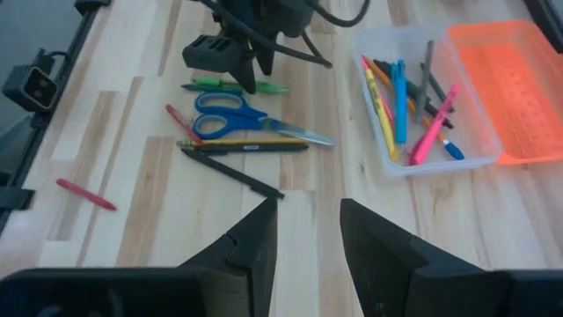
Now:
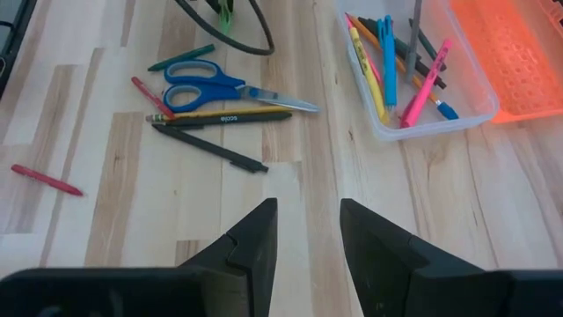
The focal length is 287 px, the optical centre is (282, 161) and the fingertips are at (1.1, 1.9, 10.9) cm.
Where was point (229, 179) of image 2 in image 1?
[248, 203]
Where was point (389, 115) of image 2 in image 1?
[398, 152]
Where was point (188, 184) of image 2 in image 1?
[211, 205]
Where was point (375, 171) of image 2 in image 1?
[384, 204]
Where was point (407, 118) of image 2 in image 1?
[416, 155]
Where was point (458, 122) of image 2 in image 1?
[464, 162]
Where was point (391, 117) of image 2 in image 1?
[400, 154]
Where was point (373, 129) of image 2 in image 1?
[383, 164]
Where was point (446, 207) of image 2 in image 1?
[450, 242]
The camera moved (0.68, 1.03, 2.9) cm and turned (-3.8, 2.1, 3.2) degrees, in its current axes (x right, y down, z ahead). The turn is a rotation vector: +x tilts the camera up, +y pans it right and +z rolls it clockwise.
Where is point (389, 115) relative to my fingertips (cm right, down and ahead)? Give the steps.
Same point in image 1: (398, 152)
Lens distortion: small
With the camera's turn undone = (398, 152) rotated by (3.8, -2.1, -3.2) degrees = (385, 127)
Shift in y = 127 - 115 = 12 px
Pixels from centre = 127 - 161 = -34 px
Depth = (focal length · move down - pixels from centre · move ahead) / shift = (287 · 1.03 - (-34) · 2.9) / 12 = (295.61 - (-98.6)) / 12 = 394.21 / 12 = 32.9 cm
Right of the camera = (x - centre x) · depth / focal length = (389 - 282) · 32.9 / 287 = 12.3 cm
Down from the camera = (y - centre y) · depth / focal length = (115 - 161) · 32.9 / 287 = -5.3 cm
Offset = (right, down, depth) - fingertips = (12.3, -5.3, 32.9) - (1.1, 1.9, 10.9) = (11.2, -7.2, 22.0) cm
Between the fingers? no
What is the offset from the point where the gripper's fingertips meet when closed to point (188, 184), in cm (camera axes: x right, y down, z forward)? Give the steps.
Same point in image 1: (211, 205)
Lens distortion: small
With the camera's turn undone = (211, 205) rotated by (3.8, -2.1, -3.2) degrees = (202, 190)
Shift in x = 202 - 188 = 14 px
Pixels from centre = 202 - 282 = -80 px
Depth = (focal length · move right - pixels from centre · move ahead) / shift = (287 · 0.68 - (-80) · 2.9) / 14 = (195.16 - (-232)) / 14 = 427.16 / 14 = 30.5 cm
Right of the camera = (x - centre x) · depth / focal length = (188 - 282) · 30.5 / 287 = -10.0 cm
Down from the camera = (y - centre y) · depth / focal length = (184 - 161) · 30.5 / 287 = 2.4 cm
Offset = (right, down, depth) - fingertips = (-10.0, 2.4, 30.5) - (1.1, 1.9, 10.9) = (-11.1, 0.5, 19.6) cm
Between the fingers? no
